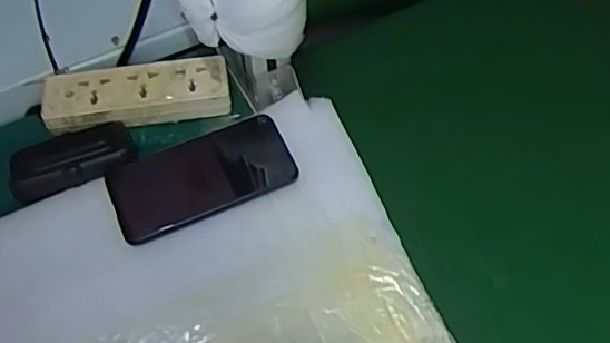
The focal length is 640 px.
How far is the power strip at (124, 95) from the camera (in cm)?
61.2
